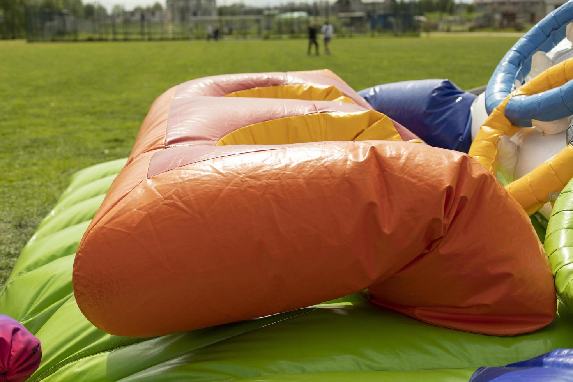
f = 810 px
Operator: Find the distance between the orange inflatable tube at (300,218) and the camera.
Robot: 3.23 metres.
